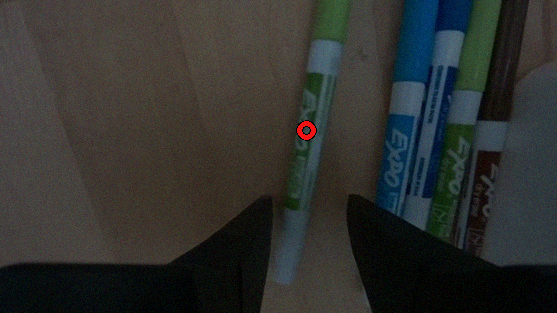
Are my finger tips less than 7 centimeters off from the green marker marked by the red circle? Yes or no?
yes

